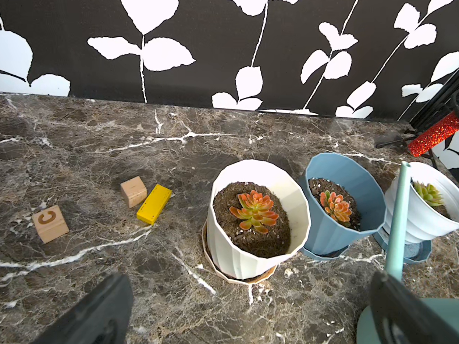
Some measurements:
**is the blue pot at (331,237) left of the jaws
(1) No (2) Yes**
(1) No

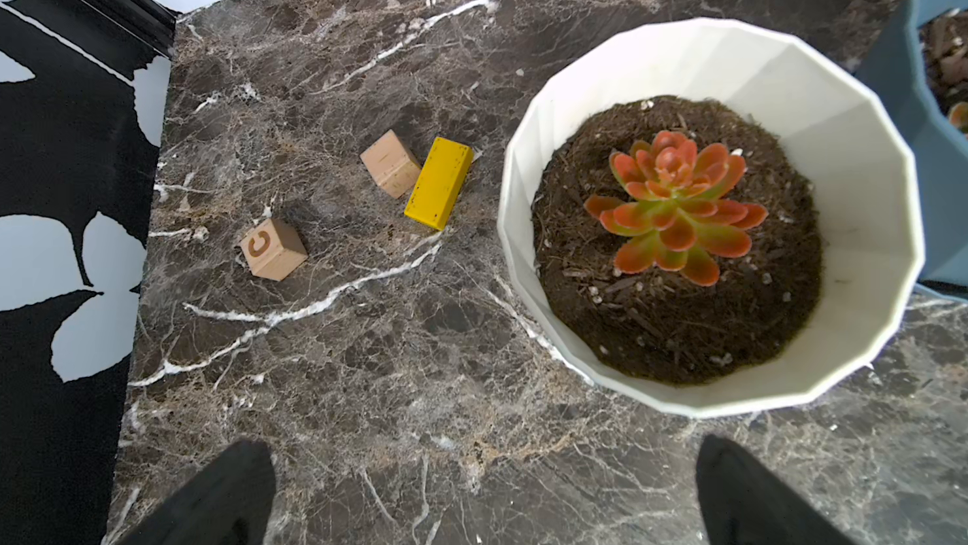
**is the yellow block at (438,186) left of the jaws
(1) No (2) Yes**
(2) Yes

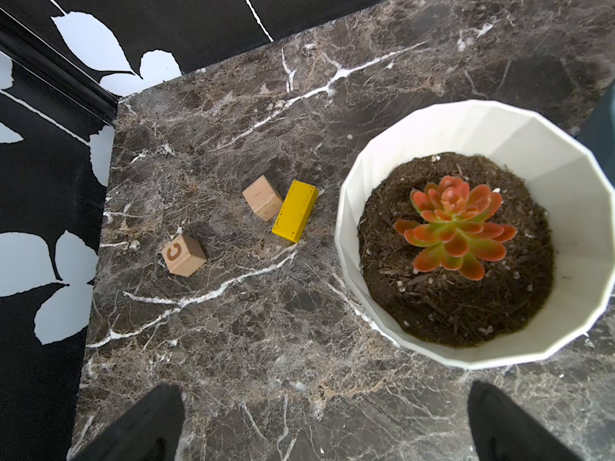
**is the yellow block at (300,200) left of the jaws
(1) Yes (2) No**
(1) Yes

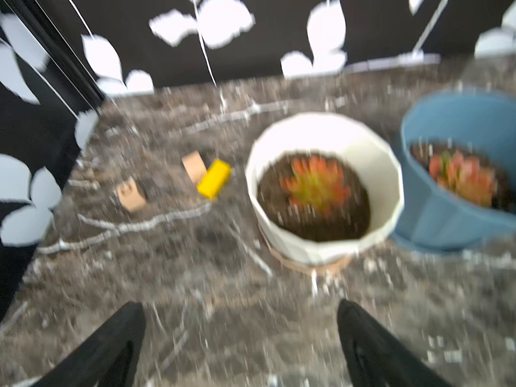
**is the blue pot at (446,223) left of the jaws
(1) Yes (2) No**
(2) No

